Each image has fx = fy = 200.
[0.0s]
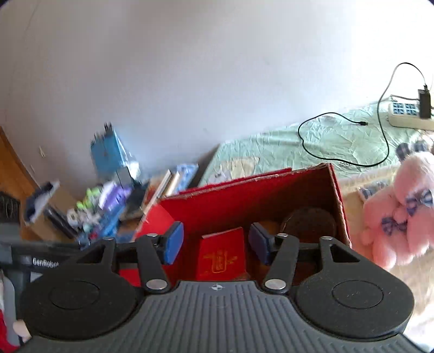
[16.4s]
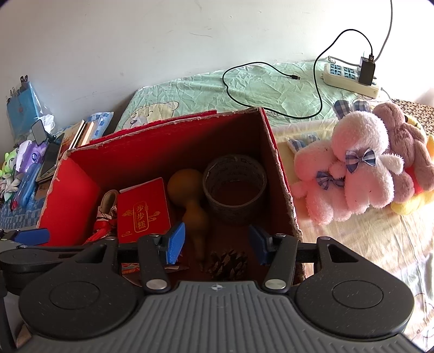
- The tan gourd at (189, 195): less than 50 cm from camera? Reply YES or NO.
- YES.
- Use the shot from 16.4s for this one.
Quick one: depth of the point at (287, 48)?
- Roughly 51.2 cm.
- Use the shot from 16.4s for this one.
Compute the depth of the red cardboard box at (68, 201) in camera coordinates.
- Roughly 24.1 cm.
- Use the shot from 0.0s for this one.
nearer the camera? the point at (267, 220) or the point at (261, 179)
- The point at (261, 179).
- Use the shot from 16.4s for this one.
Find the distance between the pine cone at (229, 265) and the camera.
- Roughly 19.8 cm.
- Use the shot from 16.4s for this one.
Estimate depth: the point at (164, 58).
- Roughly 53.6 cm.
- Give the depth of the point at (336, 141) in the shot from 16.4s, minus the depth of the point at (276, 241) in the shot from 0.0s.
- 12.2 cm.
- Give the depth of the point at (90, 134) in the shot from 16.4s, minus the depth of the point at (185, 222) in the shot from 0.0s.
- 14.3 cm.
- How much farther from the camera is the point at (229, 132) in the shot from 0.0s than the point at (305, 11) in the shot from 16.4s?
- 31.1 cm.
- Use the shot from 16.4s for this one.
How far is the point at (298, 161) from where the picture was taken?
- Roughly 26.9 cm.
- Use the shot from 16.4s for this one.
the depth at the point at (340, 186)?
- Roughly 23.4 cm.
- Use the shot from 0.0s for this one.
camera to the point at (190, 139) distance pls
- Roughly 77.5 cm.
